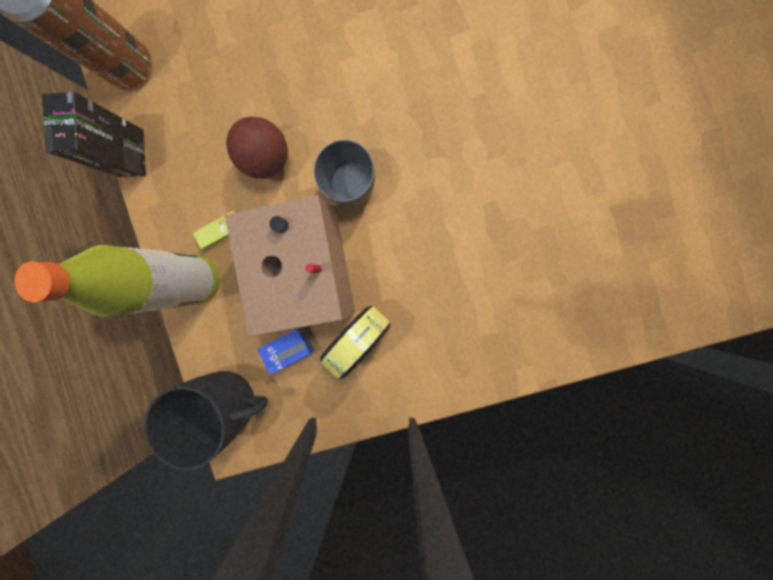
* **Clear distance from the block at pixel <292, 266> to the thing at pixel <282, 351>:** 0.5 centimeters
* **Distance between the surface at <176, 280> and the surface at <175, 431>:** 18.5 centimeters
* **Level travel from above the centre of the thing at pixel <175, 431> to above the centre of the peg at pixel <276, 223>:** 24.1 centimeters
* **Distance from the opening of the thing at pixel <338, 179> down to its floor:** 5.0 centimeters
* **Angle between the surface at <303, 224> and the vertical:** 90°
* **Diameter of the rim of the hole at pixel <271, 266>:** 2.3 centimeters
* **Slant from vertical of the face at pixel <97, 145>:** 0°
